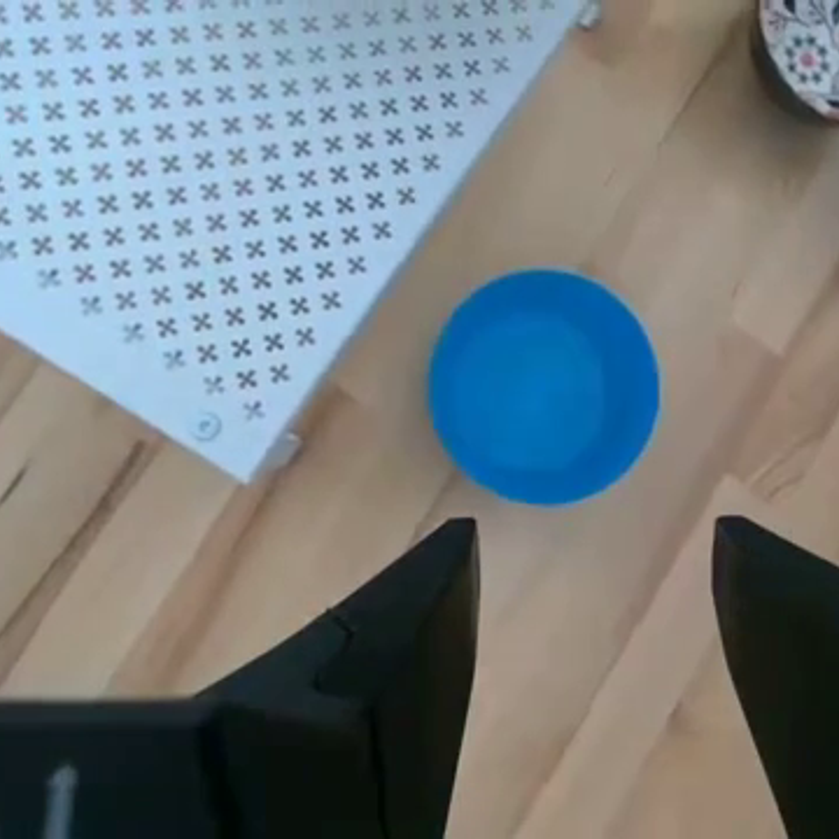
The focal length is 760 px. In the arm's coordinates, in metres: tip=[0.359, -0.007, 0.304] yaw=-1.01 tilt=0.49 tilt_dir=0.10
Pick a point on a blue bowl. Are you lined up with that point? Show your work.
Blue bowl: at (544, 392)
Where the gripper would land: (423, 512)
Gap right in the image ≈ 0.067 m
Gap up in the image ≈ 0.067 m
Image right, in the arm's axes = (cos(yaw), sin(yaw)) = (cos(-1.01), sin(-1.01)) = (0.532, -0.847)
Image up, in the arm's axes = (-sin(yaw), cos(yaw)) = (0.847, 0.532)
Move = gap right * image right + gap up * image up = 0.067 * (0.532, -0.847) + 0.067 * (0.847, 0.532) = (0.092, -0.021) m
Target = tip + move = (0.359, -0.007) + (0.092, -0.021) = (0.451, -0.028) m
Length of the move = sqrt(0.092^2 + (-0.021)^2) = 0.094 m
Lined up (within 0.02 m)? 0.094 >= 0.02, so no
